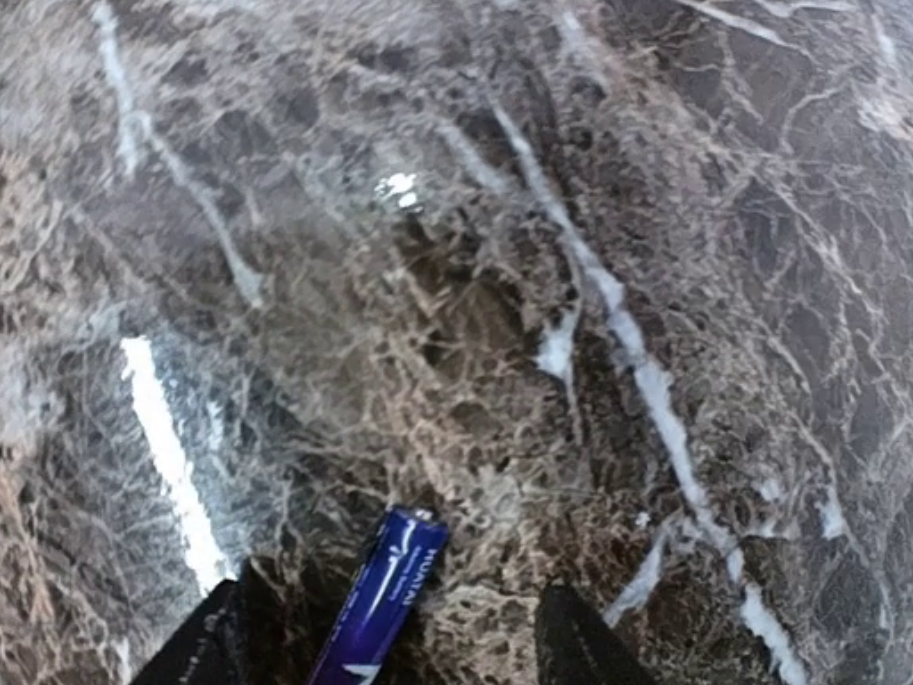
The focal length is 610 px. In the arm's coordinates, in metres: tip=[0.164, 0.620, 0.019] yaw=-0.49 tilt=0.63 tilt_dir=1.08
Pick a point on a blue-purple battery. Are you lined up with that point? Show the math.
Blue-purple battery: pixel (411, 539)
Spot straight below the gripper: (390, 610)
Gap right in the image ~ 0.003 m
Gap up in the image ~ 0.014 m
Image right, in the arm's axes = (cos(yaw), sin(yaw)) = (cos(-0.49), sin(-0.49)) = (0.882, -0.471)
Image up, in the arm's axes = (-sin(yaw), cos(yaw)) = (0.471, 0.882)
Move = gap right * image right + gap up * image up = 0.003 * (0.882, -0.471) + 0.014 * (0.471, 0.882) = (0.009, 0.011) m
Goal = tip + move = (0.164, 0.620) + (0.009, 0.011) = (0.173, 0.631) m
Length of the move = sqrt(0.009**2 + 0.011**2) = 0.014 m
Lined up (within 0.02 m)? 0.014 < 0.02, so yes
